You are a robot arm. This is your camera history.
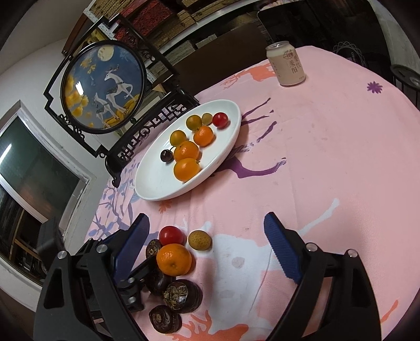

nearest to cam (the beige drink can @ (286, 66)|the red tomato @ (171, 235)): red tomato
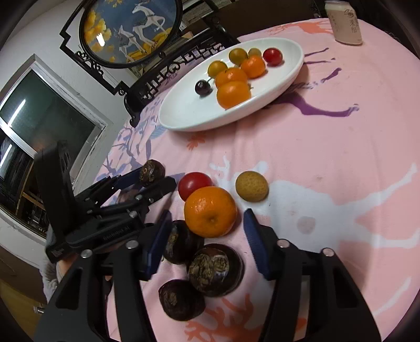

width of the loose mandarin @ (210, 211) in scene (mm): 39
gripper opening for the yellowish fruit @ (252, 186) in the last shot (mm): 26
